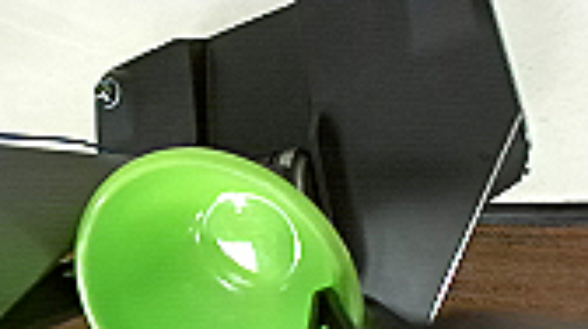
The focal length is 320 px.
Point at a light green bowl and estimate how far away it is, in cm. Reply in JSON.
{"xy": [211, 253], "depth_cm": 17.6}
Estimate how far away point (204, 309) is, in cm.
17.0
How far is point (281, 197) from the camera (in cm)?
12.1
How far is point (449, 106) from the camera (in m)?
0.360
